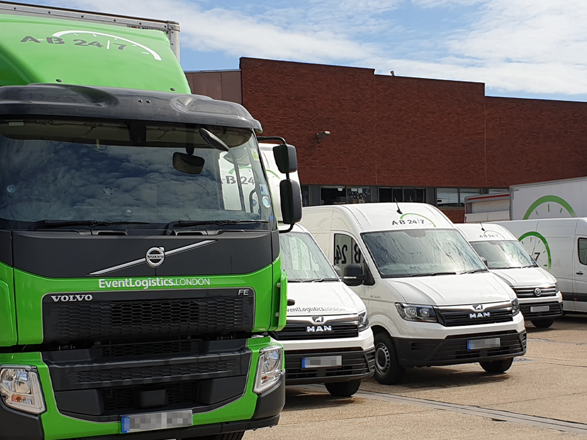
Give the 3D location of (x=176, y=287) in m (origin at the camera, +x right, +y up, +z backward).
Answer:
(-0.78, -0.45, -6.41)

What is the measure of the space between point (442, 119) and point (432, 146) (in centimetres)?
138

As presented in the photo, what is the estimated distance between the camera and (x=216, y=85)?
1526 inches

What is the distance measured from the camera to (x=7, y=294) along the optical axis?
6024mm

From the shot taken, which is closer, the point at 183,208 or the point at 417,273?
the point at 183,208

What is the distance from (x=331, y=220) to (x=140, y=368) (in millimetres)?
7482

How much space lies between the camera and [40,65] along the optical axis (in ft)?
22.9

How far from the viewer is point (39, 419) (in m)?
6.08

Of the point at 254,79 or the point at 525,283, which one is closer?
the point at 525,283

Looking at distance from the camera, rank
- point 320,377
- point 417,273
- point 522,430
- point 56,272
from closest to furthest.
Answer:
point 56,272, point 522,430, point 320,377, point 417,273

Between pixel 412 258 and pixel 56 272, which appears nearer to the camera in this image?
pixel 56 272

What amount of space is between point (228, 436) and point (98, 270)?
221 cm

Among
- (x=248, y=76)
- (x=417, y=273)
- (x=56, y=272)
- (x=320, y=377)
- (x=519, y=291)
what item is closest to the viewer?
(x=56, y=272)

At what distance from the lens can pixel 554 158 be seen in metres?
46.7

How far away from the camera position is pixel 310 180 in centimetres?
4100

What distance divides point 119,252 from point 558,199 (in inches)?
837

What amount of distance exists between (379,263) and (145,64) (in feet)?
19.1

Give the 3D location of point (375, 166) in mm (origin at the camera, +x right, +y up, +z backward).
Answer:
(3681, 2398, -42505)

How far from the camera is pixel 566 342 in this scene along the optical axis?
17.2 metres

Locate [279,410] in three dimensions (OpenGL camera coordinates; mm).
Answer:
(-104, -1384, -6899)

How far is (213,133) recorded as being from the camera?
6.88 metres

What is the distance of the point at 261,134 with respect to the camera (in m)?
7.25

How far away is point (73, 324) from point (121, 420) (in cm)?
70
